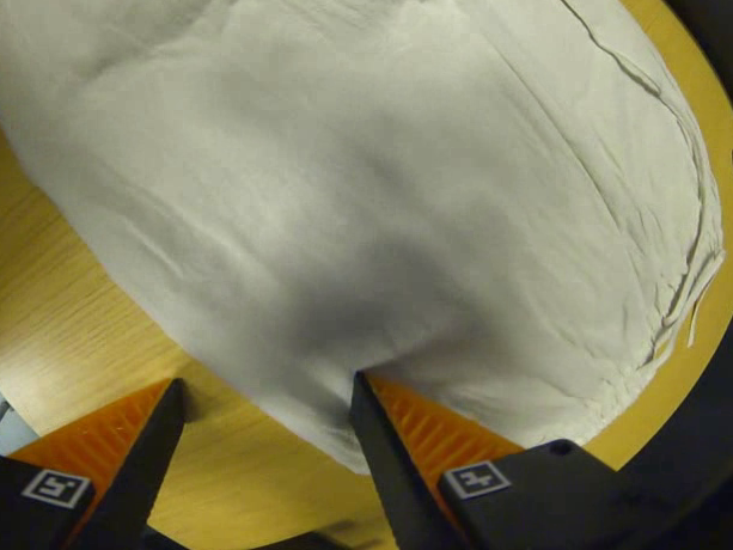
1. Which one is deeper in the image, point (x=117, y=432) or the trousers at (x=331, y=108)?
The trousers at (x=331, y=108) sits farther back.
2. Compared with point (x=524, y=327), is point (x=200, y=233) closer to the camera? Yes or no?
Yes
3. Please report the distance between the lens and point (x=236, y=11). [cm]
Its depth is about 10.5 cm.
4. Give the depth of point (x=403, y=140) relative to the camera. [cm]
12.8 cm, roughly.
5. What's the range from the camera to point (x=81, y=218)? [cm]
Depth: 10.7 cm.
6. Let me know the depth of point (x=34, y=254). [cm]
Looks like 10.5 cm.
